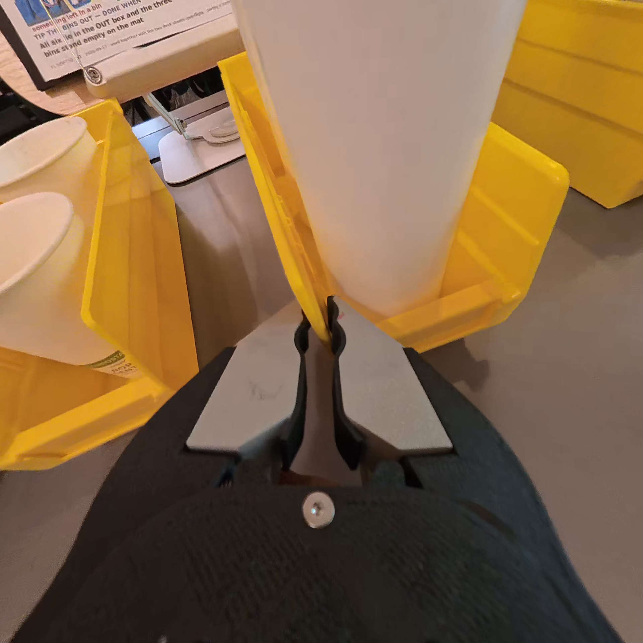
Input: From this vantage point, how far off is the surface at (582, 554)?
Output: 4.7 in.
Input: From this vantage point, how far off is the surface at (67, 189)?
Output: 7.7 in.
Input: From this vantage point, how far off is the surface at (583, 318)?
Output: 6.6 in.
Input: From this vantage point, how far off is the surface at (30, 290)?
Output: 4.8 in.
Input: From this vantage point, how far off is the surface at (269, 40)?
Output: 2.5 in.
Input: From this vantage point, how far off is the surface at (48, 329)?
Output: 5.5 in.
